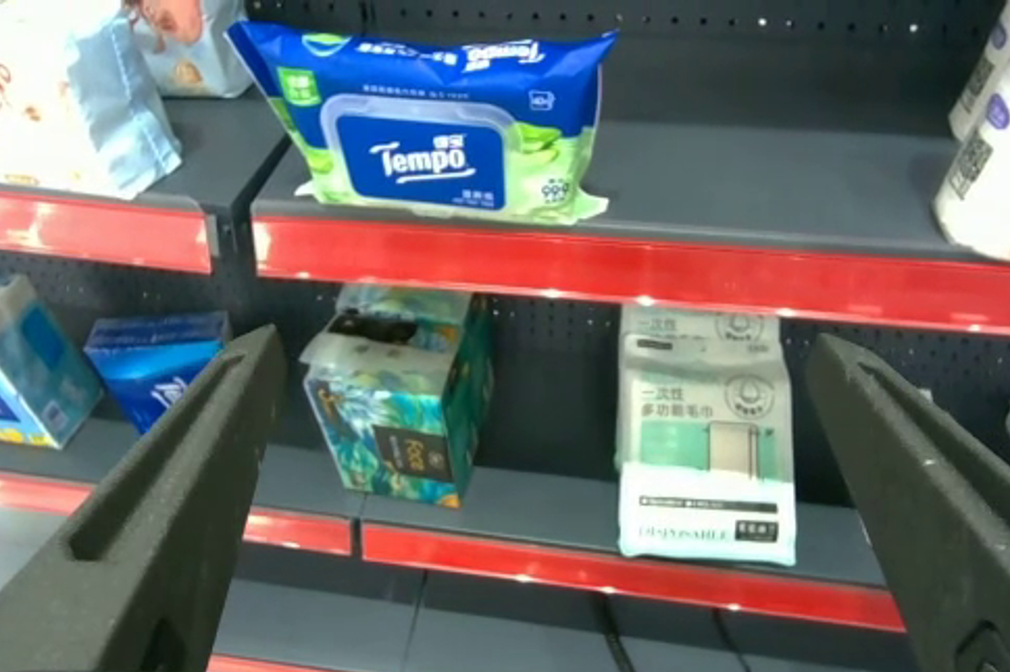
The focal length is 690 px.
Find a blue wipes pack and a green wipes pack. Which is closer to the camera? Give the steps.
Blue wipes pack: pixel (150, 352), depth ≈ 68.4 cm
Green wipes pack: pixel (442, 132), depth ≈ 35.6 cm
Compare the depths: 35.6 < 68.4
Closer to the camera: green wipes pack
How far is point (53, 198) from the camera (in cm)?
42.9
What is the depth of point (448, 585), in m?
0.995
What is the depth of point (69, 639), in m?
0.069
